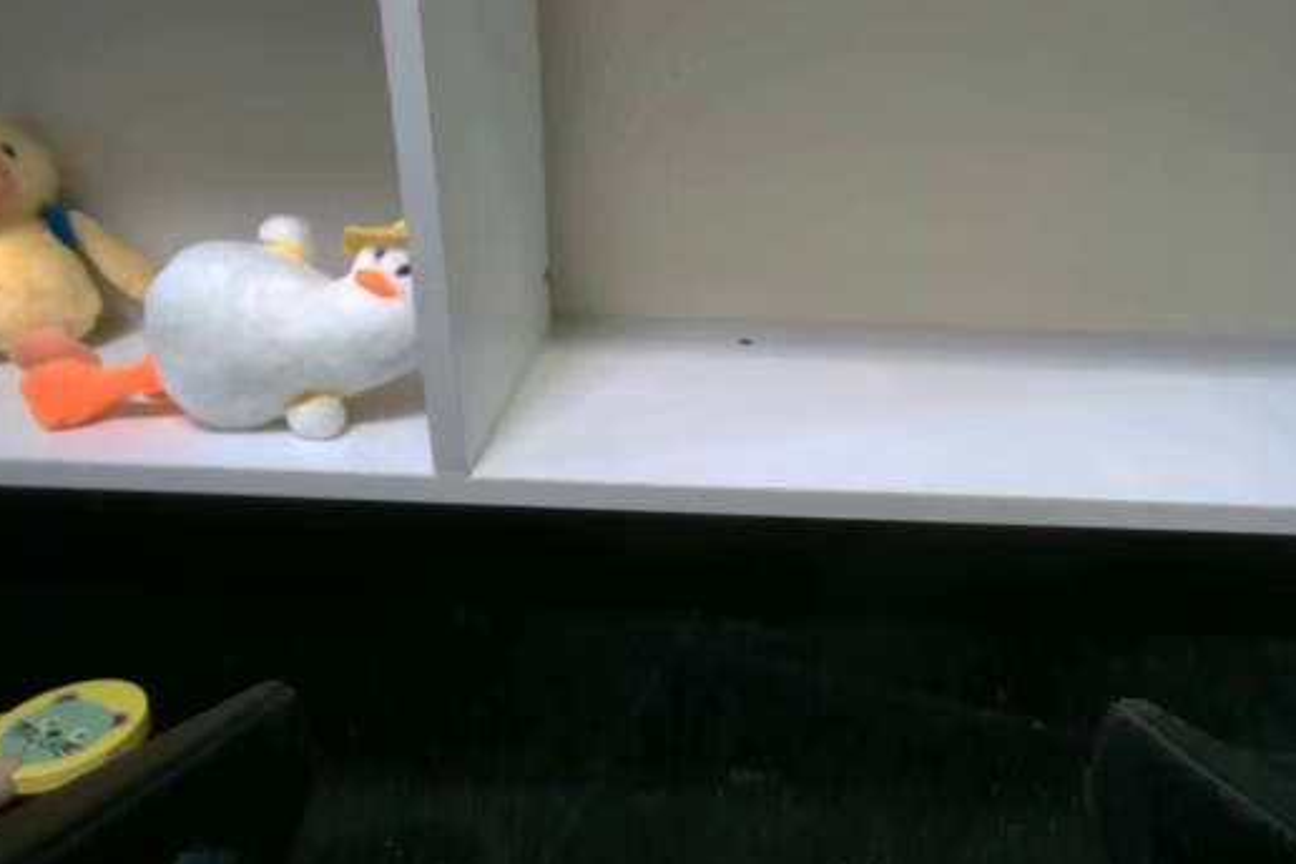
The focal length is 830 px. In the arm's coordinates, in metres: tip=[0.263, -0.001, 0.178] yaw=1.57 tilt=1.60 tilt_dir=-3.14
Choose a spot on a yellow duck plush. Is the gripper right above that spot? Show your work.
Yellow duck plush: at (16, 302)
Going straight down, the gripper lands: below the image
Gap right in the image ≈ -0.325 m
Gap up in the image ≈ 0.288 m
Image right, in the arm's axes = (cos(yaw), sin(yaw)) = (cos(1.57), sin(1.57)) = (0.001, 1.000)
Image up, in the arm's axes = (-sin(yaw), cos(yaw)) = (-1.000, 0.001)
Move = gap right × image right + gap up × image up = -0.325 × (0.001, 1.000) + 0.288 × (-1.000, 0.001) = (-0.288, -0.325) m
Goal = tip + move = (0.263, -0.001) + (-0.288, -0.325) = (-0.025, -0.326) m
Length of the move = √((-0.288)² + (-0.325)²) = 0.434 m
Lined up (within 0.02 m)? 0.434 ≥ 0.02, so no
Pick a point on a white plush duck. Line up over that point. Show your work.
White plush duck: at (280, 340)
Going straight down, the gripper lands: below the image
Gap right in the image ≈ -0.170 m
Gap up in the image ≈ 0.229 m
Image right, in the arm's axes = (cos(yaw), sin(yaw)) = (cos(1.57), sin(1.57)) = (0.001, 1.000)
Image up, in the arm's axes = (-sin(yaw), cos(yaw)) = (-1.000, 0.001)
Move = gap right × image right + gap up × image up = -0.170 × (0.001, 1.000) + 0.229 × (-1.000, 0.001) = (-0.229, -0.170) m
Goal = tip + move = (0.263, -0.001) + (-0.229, -0.170) = (0.034, -0.171) m
Length of the move = √((-0.229)² + (-0.170)²) = 0.285 m
Lined up already (within 0.02 m)? 0.285 ≥ 0.02, so no
